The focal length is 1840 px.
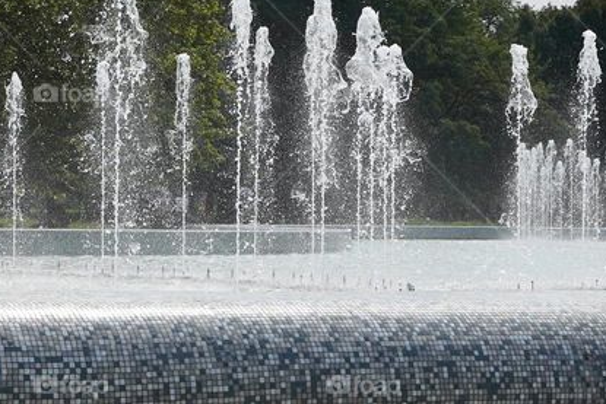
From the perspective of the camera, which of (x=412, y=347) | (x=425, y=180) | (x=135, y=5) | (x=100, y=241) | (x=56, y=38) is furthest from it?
(x=425, y=180)

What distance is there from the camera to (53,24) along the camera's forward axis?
3832 centimetres

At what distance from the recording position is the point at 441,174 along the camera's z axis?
242ft

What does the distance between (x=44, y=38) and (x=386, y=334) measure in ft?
100

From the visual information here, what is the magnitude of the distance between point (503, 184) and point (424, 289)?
53.9m

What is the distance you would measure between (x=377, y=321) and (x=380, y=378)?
36 cm

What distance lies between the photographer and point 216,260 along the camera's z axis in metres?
30.0

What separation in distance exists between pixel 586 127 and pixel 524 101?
383 cm

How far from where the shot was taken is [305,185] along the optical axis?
6648 centimetres

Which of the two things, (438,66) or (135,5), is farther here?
(438,66)

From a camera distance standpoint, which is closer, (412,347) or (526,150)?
(412,347)

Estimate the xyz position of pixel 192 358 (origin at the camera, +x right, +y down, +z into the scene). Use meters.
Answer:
(-0.49, 0.68, 8.11)

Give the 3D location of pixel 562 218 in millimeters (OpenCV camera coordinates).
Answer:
(8537, 528, 60469)

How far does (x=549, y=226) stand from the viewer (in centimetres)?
5687

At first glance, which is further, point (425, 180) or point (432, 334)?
point (425, 180)

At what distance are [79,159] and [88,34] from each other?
5878mm

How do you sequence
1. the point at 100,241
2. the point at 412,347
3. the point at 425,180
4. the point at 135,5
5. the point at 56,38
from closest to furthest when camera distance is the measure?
the point at 412,347
the point at 100,241
the point at 56,38
the point at 135,5
the point at 425,180

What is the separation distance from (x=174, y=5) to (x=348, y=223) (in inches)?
680

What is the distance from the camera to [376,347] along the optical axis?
8390mm

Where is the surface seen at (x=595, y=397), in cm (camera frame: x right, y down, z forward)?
(135, 91, 856)

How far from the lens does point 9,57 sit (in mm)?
37705

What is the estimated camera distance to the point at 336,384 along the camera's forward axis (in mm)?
8219

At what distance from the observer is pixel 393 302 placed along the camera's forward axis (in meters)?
8.98
